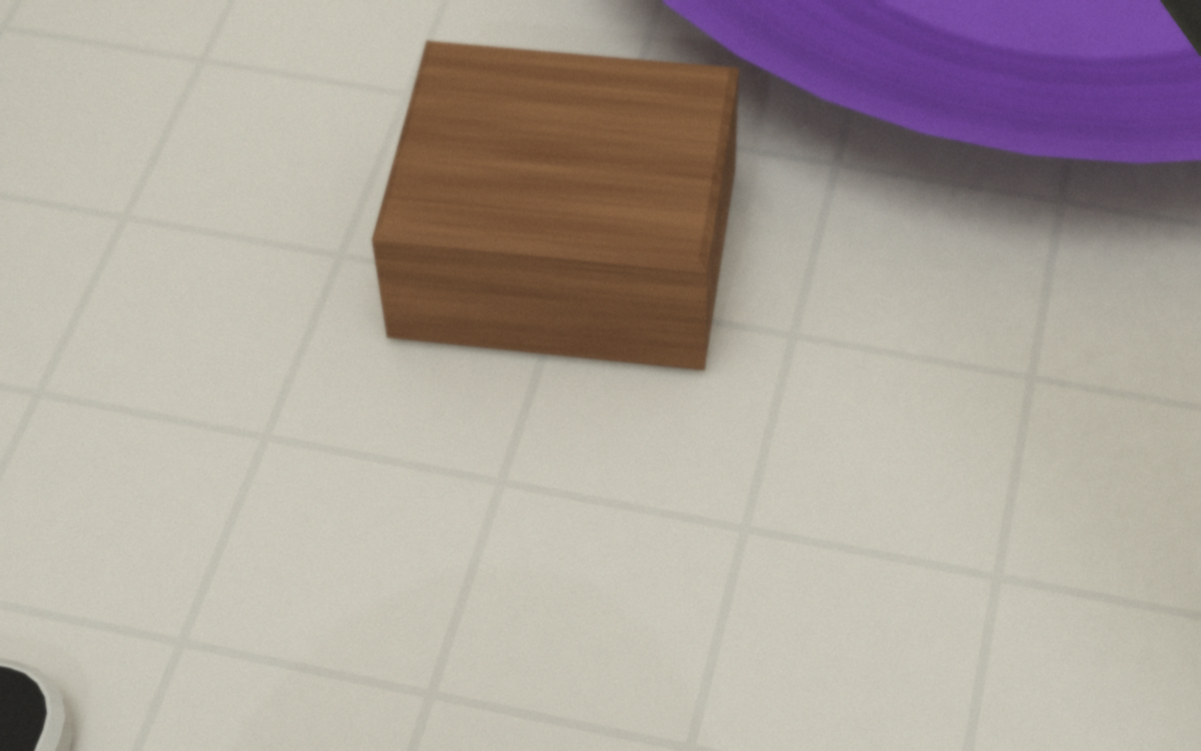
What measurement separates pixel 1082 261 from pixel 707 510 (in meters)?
0.07

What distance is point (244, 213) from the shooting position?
371mm

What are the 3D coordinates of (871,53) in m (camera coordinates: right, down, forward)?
(0.043, -0.051, 0.371)

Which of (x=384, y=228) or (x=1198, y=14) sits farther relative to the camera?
(x=384, y=228)

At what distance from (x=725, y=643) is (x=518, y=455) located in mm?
43

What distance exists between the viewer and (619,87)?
351 mm

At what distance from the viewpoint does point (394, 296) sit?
1.131 feet

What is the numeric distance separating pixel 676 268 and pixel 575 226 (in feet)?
0.05

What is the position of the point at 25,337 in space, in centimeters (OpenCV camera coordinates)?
(-8.8, -0.6, 35.6)

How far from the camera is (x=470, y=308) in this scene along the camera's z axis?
1.130ft

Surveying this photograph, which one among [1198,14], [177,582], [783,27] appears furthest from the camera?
[783,27]

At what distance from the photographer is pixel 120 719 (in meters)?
0.32

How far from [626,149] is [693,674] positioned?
0.08m

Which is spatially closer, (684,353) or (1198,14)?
(1198,14)

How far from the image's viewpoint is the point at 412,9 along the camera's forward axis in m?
0.40

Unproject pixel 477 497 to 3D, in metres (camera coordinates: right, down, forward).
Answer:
(-0.018, 0.018, 0.336)

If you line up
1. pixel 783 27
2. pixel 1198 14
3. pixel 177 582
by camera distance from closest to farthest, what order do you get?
1. pixel 1198 14
2. pixel 177 582
3. pixel 783 27

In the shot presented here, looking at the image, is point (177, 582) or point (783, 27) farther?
point (783, 27)

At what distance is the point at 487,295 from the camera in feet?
1.12

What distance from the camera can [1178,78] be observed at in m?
0.37

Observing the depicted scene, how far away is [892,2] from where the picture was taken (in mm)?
391

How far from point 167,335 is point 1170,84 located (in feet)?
0.53

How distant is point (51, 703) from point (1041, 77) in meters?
0.18
